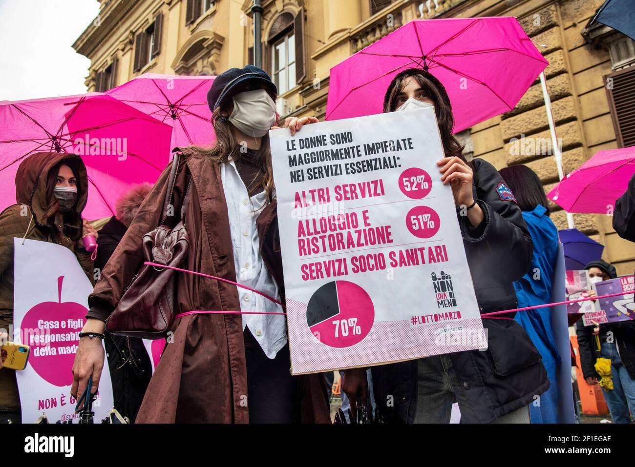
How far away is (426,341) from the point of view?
1.58m

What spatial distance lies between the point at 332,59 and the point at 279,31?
336 cm

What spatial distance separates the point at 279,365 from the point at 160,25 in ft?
50.8

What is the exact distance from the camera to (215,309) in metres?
1.66

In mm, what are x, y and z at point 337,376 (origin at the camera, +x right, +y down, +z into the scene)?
(355, 2580, 8141)

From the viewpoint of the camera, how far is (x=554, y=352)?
2.32 meters

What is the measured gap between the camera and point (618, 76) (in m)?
6.73

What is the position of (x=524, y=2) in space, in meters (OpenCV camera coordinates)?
(3.47, -3.88, 7.61)

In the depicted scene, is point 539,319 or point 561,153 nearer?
point 539,319

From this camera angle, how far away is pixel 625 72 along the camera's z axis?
6.66 metres

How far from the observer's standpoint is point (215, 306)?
166 cm

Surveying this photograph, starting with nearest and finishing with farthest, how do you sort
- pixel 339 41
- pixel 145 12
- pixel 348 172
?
1. pixel 348 172
2. pixel 339 41
3. pixel 145 12

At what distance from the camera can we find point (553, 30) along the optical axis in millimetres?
7250

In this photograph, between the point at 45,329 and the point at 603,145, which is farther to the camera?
the point at 603,145

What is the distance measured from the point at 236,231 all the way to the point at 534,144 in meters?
6.85

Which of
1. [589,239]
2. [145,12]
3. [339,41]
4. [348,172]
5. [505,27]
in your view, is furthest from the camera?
[145,12]

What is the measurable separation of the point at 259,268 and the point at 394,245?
55cm

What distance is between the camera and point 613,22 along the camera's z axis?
2707 millimetres

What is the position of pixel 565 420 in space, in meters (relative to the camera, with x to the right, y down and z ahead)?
(1.15, 0.87, 2.10)

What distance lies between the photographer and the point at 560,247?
8.08 ft

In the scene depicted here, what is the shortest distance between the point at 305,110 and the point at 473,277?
403 inches

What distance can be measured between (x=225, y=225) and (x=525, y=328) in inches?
63.4

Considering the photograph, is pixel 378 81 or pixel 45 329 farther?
pixel 378 81
